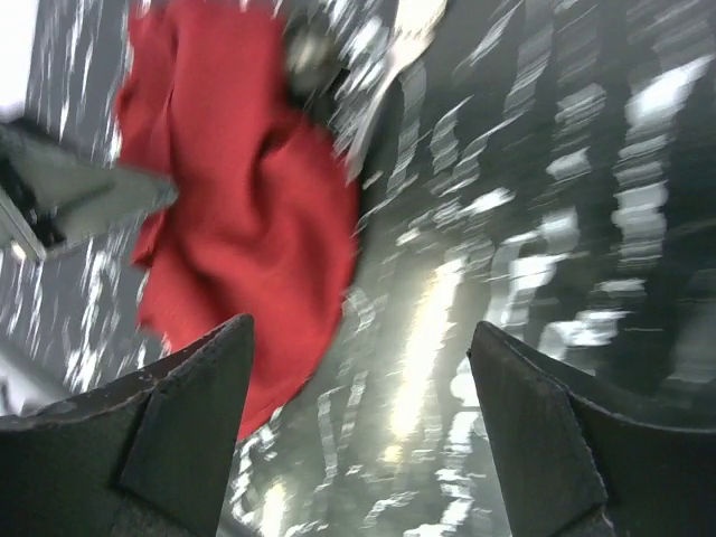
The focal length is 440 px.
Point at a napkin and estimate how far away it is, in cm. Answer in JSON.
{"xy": [235, 245], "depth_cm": 29.4}
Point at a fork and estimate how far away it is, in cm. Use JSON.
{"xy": [394, 50], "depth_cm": 28.9}
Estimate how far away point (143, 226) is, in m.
0.309
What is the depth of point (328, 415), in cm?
31.4
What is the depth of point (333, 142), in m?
0.313
